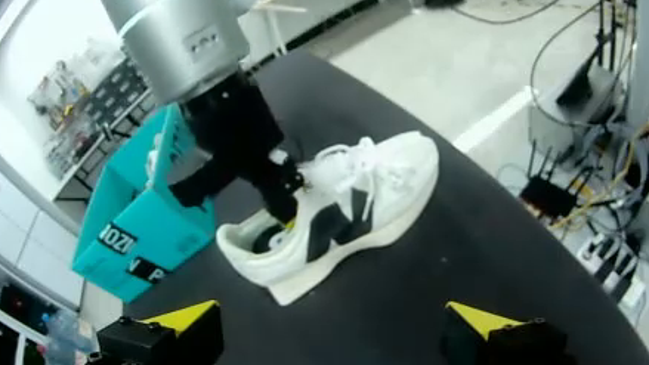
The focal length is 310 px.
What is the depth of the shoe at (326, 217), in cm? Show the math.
Actual size ≈ 27.7 cm
Endpoints: (242, 274), (435, 145)
Size in the image = √((435 − 242)² + (274 − 145)²) = 232 px
Depth = focal length × actual size ÷ size in the image = 310 × 27.7 ÷ 232 = 37.0 cm
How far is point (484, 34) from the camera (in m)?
1.913
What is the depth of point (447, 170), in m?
0.400
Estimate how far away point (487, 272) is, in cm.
29.5
